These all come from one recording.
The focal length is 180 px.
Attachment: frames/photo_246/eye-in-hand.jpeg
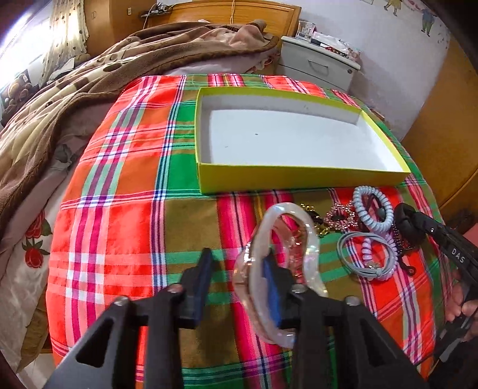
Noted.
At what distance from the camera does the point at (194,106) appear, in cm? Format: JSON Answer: {"estimate_cm": 22.8}
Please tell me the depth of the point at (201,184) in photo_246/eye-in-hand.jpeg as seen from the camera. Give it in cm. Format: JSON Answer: {"estimate_cm": 14.3}
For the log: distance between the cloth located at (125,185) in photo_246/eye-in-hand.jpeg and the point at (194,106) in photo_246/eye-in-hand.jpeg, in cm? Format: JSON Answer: {"estimate_cm": 15.2}
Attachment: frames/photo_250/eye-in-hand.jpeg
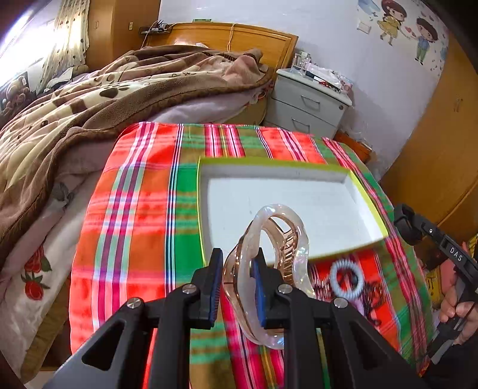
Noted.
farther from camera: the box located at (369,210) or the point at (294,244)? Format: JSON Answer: {"estimate": "box located at (369,210)"}
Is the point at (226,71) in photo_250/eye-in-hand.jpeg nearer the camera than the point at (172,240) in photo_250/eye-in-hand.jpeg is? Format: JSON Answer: {"estimate": false}
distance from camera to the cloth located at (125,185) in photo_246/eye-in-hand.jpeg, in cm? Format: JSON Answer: {"estimate_cm": 14.7}
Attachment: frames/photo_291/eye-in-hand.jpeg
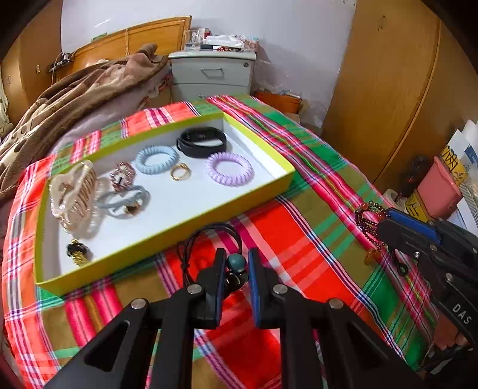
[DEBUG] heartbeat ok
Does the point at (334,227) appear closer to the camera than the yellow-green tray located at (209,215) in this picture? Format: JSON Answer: {"estimate": false}
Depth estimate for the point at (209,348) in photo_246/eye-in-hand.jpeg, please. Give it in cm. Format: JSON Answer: {"estimate_cm": 9.1}
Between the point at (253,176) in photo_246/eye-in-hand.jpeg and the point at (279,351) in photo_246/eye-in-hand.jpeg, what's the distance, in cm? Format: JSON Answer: {"estimate_cm": 13.2}
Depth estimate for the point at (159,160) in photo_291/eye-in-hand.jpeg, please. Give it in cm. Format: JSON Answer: {"estimate_cm": 21.6}
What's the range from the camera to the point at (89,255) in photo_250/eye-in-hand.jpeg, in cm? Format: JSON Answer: {"estimate_cm": 15.4}
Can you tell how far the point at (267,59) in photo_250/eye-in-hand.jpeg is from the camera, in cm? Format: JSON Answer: {"estimate_cm": 95.0}
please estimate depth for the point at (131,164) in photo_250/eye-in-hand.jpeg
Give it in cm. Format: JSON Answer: {"estimate_cm": 24.5}
